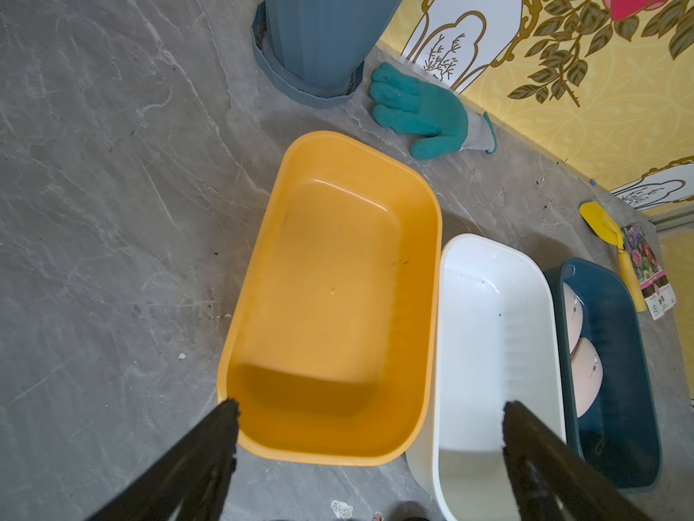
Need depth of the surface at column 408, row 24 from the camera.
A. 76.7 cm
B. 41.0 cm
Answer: B.
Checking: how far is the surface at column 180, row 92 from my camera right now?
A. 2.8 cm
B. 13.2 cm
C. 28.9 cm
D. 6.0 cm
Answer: C.
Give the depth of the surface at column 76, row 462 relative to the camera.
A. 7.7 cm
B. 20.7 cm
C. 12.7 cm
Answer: B.
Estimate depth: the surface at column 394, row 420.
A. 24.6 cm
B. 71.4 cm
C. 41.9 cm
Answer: A.
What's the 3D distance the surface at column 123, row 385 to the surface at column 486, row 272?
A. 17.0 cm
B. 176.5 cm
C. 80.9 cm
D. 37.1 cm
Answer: D.
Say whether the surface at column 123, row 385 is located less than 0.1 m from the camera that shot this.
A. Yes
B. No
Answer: B.
